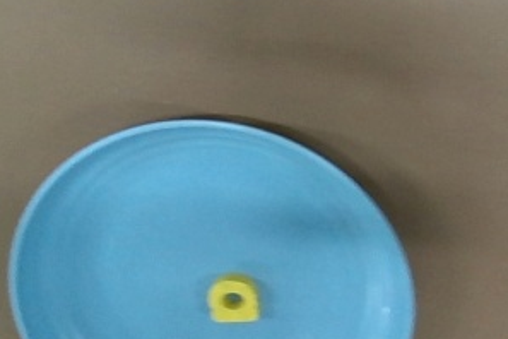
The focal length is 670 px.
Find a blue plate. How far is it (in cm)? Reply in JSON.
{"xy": [165, 211], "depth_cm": 32.7}
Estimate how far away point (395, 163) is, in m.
0.319
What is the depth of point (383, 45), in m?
0.297
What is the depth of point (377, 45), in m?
0.297
